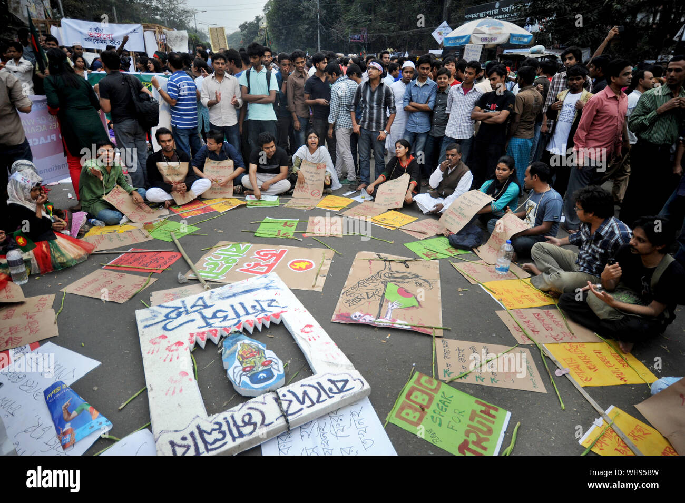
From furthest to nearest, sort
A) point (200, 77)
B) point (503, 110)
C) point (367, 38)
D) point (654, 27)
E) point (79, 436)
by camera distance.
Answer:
point (367, 38) > point (654, 27) > point (200, 77) > point (503, 110) > point (79, 436)

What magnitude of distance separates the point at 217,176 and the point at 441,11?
108 feet

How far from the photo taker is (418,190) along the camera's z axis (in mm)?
6320

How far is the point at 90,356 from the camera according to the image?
2889 mm

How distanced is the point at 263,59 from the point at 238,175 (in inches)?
140

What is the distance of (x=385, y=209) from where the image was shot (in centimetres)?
580

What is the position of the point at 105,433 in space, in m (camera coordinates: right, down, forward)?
(-1.40, 1.07, 2.25)

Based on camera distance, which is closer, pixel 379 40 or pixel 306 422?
pixel 306 422

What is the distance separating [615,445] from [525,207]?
9.59 feet

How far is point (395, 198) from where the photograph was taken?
5914 mm

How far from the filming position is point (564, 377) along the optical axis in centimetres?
276

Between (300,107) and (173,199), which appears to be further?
(300,107)

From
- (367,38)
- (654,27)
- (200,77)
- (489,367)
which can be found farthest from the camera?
(367,38)

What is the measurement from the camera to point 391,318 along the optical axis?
331 centimetres

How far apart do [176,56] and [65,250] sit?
12.0ft

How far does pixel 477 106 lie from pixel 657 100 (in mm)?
2211

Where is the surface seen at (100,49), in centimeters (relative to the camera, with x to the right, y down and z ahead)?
(-807, -672, 1273)

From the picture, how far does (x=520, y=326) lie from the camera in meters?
3.26

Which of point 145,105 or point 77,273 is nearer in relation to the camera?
point 77,273

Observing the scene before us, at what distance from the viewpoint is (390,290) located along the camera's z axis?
3.71 metres

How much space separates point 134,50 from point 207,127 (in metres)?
9.31

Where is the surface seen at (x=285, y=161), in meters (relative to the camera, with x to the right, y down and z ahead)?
(-0.95, -1.50, 6.39)

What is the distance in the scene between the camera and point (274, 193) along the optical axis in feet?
21.0
